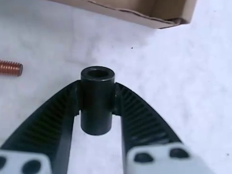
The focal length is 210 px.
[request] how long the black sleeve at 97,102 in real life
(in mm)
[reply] 41 millimetres
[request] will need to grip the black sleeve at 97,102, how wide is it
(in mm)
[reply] 21 millimetres
